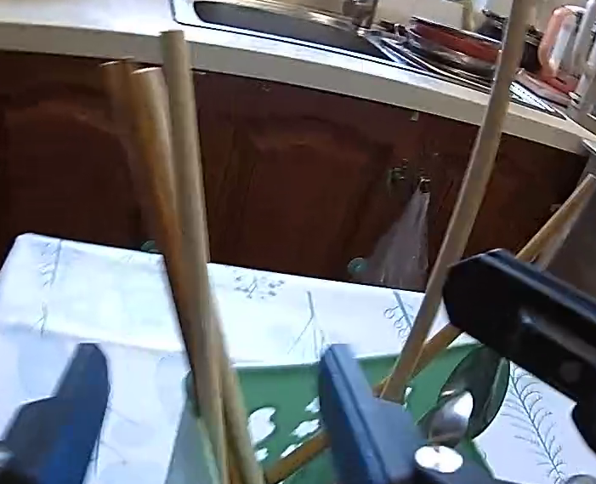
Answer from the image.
camera to pixel (38, 286) distance pls
Answer in centimetres. Roughly is fine.
Close to 35 centimetres.
Compute the norm of the vector from pixel (65, 207) to pixel (182, 281). Answer in centimetres. Roughly is fine.
About 68 centimetres, straight-line.
Which one's nearer, pixel (93, 31) or pixel (176, 216)?
Closer: pixel (176, 216)
how much further is pixel (305, 418) than pixel (156, 204) from the cam
Answer in centimetres. Roughly is fine.
I'd say 7 centimetres.
Camera-wise, pixel (65, 207) or pixel (182, 281), which is closer?
Pixel (182, 281) sits closer.
